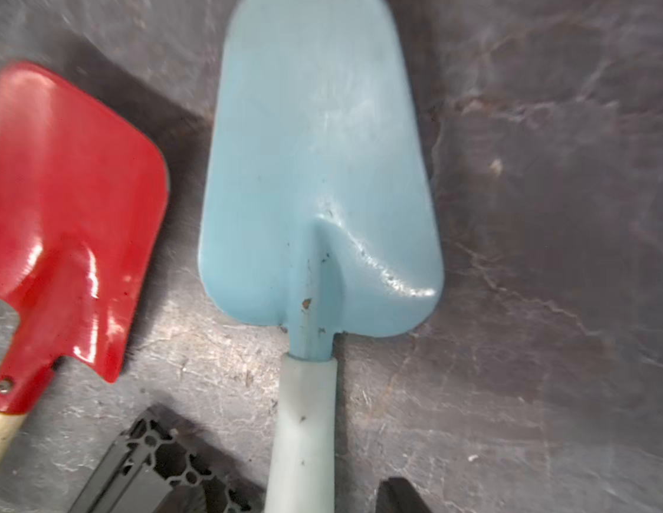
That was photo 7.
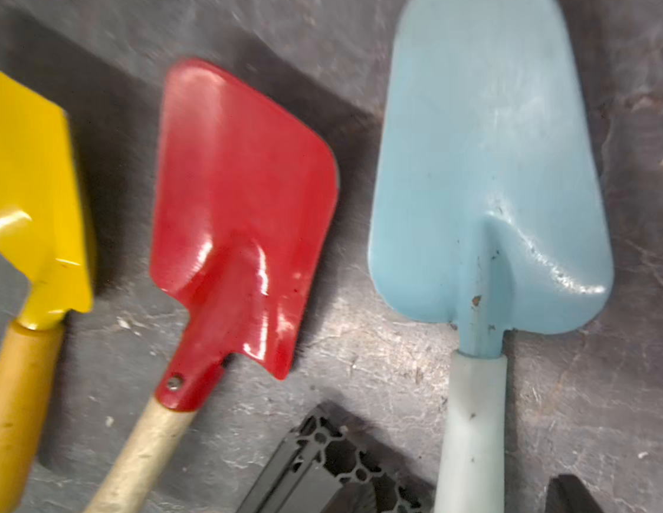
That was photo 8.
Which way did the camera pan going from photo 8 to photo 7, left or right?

right

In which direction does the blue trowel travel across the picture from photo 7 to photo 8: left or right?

right

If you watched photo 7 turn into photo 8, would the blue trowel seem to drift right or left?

right

